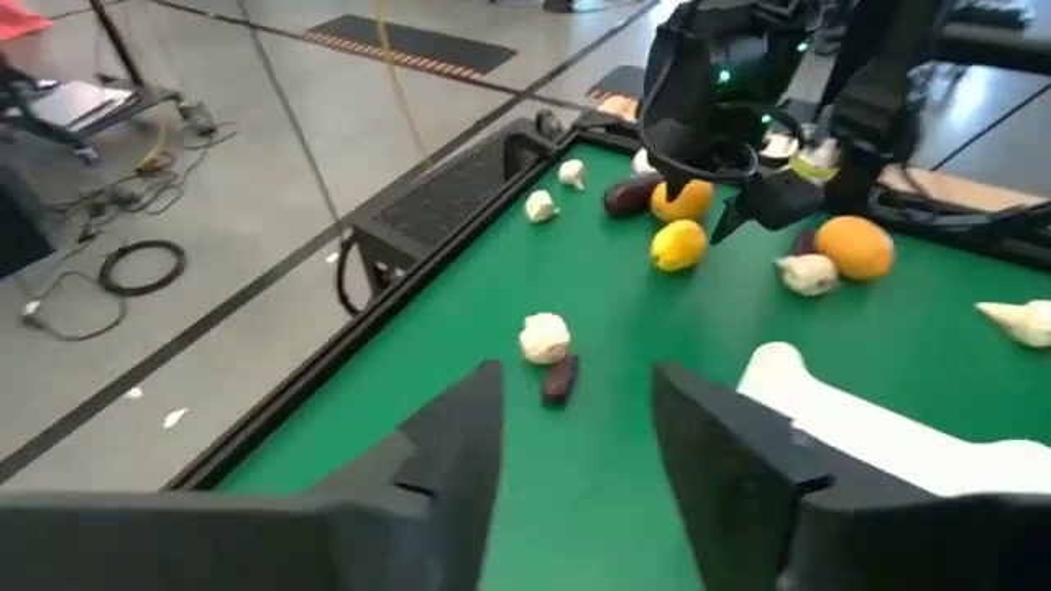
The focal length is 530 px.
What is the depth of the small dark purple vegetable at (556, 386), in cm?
47.0
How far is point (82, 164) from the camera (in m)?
2.408
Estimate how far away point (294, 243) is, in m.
2.003
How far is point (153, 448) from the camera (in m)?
1.389
